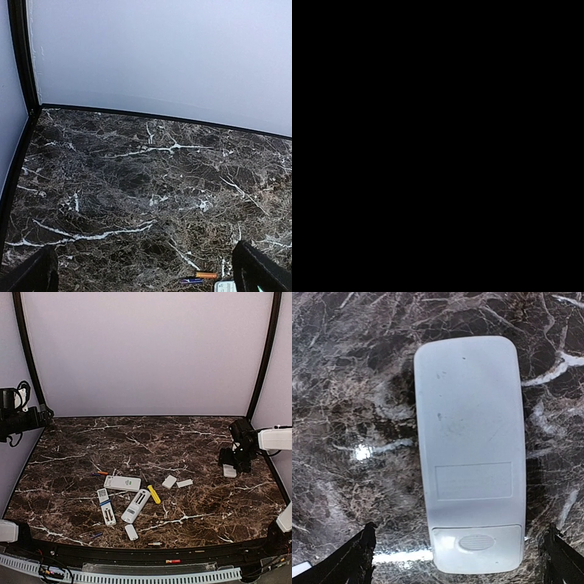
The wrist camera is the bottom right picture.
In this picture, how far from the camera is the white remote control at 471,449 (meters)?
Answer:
0.100 m
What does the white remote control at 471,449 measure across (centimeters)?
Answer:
5.3 cm
